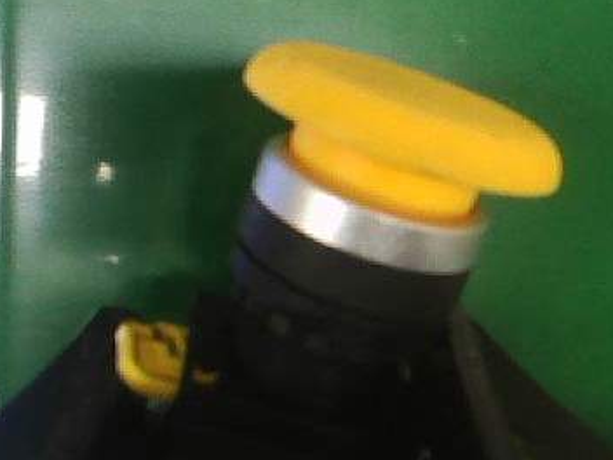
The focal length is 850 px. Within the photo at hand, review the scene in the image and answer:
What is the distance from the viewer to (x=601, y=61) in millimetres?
149

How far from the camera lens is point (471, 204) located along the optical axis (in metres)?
0.110

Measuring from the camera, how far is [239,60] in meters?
0.142

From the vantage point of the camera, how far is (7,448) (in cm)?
8.5

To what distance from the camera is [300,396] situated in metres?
0.106

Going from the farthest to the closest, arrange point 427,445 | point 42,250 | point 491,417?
point 42,250
point 427,445
point 491,417

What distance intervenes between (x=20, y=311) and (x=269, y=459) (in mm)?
59

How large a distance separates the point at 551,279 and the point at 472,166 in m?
0.060

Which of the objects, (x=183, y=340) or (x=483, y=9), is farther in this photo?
(x=483, y=9)

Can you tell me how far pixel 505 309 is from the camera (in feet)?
0.499

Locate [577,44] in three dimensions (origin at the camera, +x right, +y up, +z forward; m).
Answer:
(0.047, 0.032, 0.149)

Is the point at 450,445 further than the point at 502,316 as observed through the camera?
No

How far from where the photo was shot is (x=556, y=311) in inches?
6.03

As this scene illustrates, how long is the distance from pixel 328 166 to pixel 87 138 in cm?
5.4

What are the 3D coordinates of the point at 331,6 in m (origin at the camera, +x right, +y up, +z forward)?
(0.004, 0.038, 0.143)

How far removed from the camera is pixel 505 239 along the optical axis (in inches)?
5.94

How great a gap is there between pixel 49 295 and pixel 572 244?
90 mm

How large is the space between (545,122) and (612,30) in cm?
2.0

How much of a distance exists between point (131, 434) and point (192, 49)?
0.210ft

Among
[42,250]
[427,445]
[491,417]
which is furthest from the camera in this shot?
[42,250]

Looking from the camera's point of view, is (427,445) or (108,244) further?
(108,244)

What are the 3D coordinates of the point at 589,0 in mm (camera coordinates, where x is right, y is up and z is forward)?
(49, 40, 148)

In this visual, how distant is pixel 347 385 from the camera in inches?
4.16
